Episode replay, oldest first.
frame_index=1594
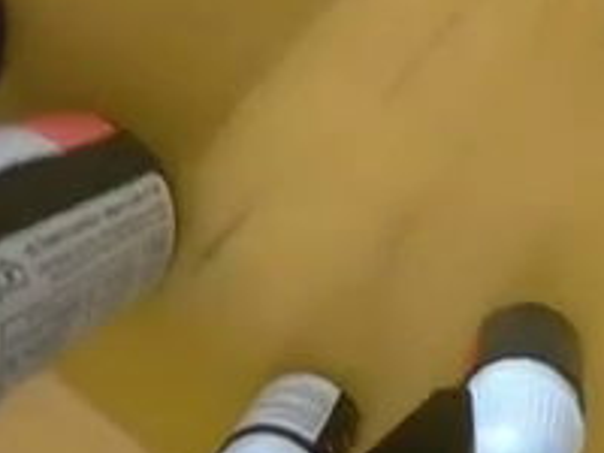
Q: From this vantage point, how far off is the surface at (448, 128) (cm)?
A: Depth: 15.6 centimetres.
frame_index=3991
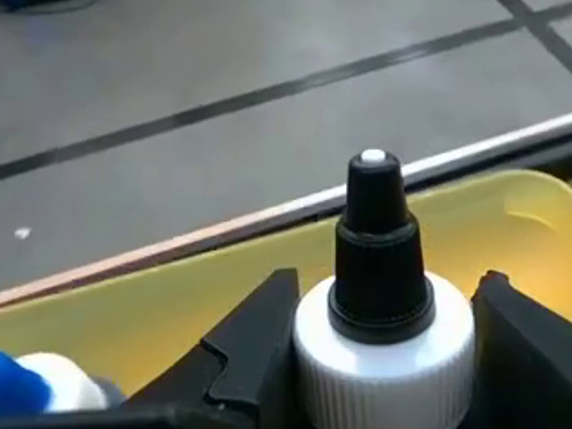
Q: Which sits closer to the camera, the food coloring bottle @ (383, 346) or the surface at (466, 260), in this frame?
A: Should be the food coloring bottle @ (383, 346).
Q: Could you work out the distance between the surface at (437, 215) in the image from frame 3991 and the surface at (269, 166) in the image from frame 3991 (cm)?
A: 140.7 centimetres or so.
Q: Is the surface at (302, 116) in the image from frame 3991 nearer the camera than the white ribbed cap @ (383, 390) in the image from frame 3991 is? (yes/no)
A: no
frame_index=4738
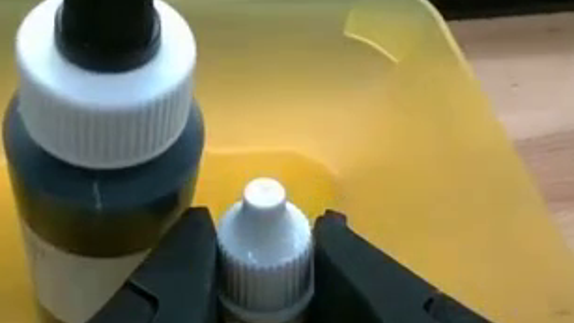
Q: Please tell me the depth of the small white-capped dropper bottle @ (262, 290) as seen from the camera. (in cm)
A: 9.0 centimetres from the camera.
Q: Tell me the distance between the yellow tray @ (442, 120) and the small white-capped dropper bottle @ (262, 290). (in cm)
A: Somewhere around 9.4 centimetres.
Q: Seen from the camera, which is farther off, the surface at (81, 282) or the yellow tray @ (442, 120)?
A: The yellow tray @ (442, 120) is the more distant one.
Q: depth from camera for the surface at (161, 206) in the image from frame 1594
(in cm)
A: It's 16.3 centimetres away.
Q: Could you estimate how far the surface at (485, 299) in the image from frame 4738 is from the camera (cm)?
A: That's 14.4 centimetres.
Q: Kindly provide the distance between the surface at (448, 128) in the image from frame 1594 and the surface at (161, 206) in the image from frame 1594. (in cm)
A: The distance is about 4.7 centimetres.
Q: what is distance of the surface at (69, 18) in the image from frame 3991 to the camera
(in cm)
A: Looks like 239.9 centimetres.
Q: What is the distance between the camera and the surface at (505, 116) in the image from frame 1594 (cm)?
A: Approximately 15.2 centimetres.
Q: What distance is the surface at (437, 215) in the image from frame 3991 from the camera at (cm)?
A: About 20.5 centimetres from the camera.
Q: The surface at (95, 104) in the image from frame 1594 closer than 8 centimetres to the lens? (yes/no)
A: no
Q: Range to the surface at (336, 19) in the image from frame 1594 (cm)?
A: Around 15.8 centimetres.
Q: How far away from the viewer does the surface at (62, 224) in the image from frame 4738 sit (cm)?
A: Approximately 10.2 centimetres.
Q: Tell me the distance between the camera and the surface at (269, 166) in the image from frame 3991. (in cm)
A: The camera is 160.3 centimetres from the surface at (269, 166) in the image from frame 3991.
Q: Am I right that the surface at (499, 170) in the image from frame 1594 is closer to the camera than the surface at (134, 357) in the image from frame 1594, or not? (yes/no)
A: yes
